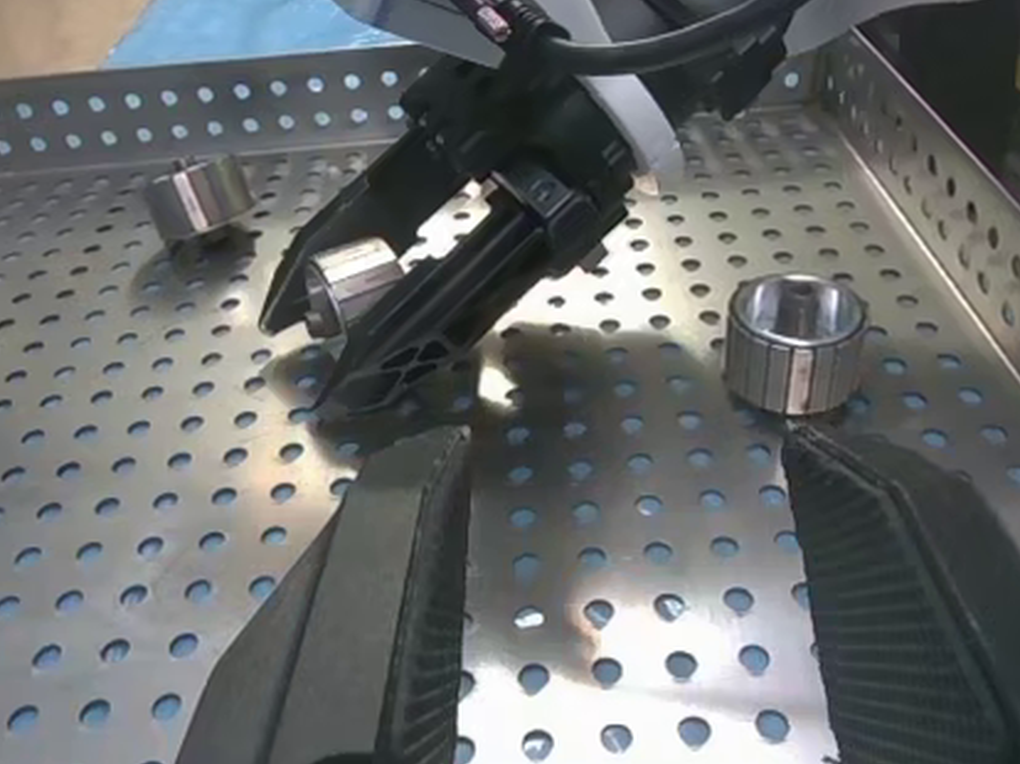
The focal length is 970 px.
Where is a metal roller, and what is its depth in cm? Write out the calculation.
Pixel: (799, 326)
Edges: (784, 412), (803, 278)
Size in pixels = √((803 − 784)² + (412 − 278)²) = 135 px
True size ≈ 3.6 cm
Depth = focal length × true size / size in pixels = 970 × 3.6 / 135 = 25.9 cm
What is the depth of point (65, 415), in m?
0.273
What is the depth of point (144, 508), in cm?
24.1
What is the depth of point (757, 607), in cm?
20.3
